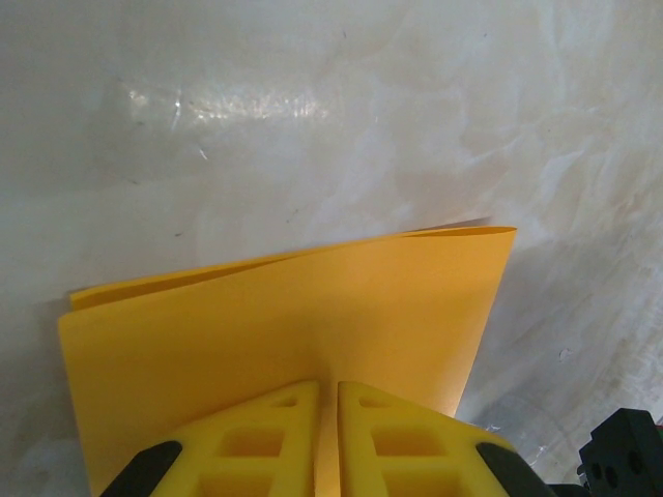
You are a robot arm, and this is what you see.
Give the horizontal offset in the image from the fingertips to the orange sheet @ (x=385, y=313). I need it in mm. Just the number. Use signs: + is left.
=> -13
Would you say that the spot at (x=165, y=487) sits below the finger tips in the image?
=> yes
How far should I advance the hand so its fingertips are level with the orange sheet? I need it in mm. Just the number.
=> 10
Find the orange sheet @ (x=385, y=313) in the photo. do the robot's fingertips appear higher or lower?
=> lower
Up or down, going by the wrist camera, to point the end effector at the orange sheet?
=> up
